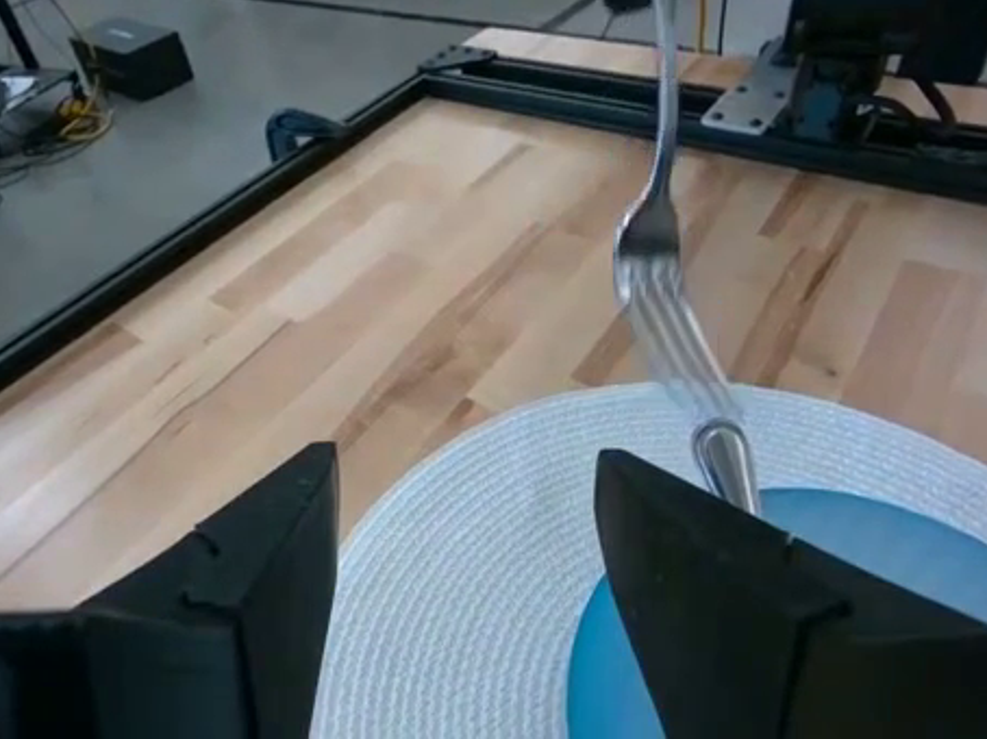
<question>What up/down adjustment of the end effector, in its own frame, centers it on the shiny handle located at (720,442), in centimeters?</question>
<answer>6 centimeters down</answer>
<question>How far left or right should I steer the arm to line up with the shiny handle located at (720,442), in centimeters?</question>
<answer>10 centimeters to the right</answer>
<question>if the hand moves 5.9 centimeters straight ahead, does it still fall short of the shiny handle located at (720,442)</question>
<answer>yes</answer>
